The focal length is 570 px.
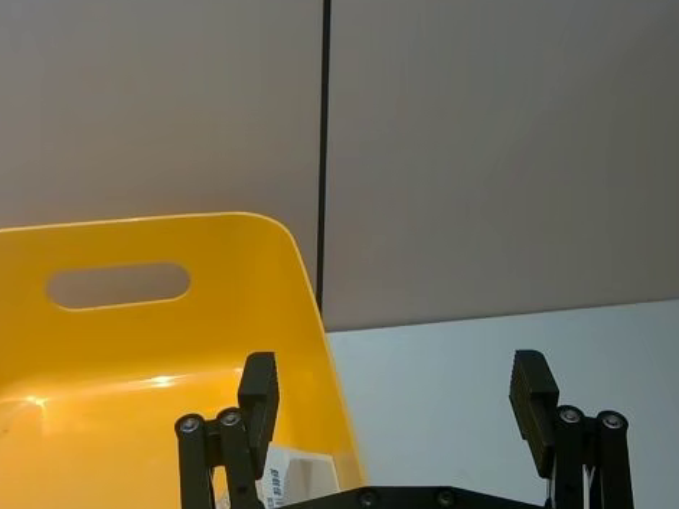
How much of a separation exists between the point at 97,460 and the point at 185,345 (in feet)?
0.274

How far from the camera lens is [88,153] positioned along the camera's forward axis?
1.015 feet

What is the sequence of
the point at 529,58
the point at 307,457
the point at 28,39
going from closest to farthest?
the point at 307,457 < the point at 28,39 < the point at 529,58

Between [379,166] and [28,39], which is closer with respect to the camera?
[28,39]

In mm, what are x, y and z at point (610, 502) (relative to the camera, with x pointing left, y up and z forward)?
(-61, -56, 124)

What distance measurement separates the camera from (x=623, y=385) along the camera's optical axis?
39.5 centimetres

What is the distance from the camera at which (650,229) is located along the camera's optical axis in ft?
1.352

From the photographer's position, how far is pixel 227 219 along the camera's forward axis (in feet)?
1.086

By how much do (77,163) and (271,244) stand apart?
11.4 cm

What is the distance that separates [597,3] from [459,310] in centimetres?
22.9

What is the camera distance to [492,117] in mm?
334

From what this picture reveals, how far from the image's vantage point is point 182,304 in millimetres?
355

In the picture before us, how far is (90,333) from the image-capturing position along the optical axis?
1.158 ft

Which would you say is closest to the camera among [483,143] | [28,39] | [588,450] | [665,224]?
[588,450]

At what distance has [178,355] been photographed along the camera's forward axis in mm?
378

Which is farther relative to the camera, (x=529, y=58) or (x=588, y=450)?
(x=529, y=58)

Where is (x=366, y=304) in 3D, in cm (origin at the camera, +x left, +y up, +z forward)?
(-2.0, -3.7, 41.4)

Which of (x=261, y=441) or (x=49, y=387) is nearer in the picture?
(x=261, y=441)

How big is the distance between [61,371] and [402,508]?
310 mm

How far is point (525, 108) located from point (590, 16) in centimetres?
5.9

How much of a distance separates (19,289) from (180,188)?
106 mm

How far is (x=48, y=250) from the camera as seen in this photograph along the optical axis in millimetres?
316

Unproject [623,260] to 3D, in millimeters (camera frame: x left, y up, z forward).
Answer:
(-220, -4, 429)
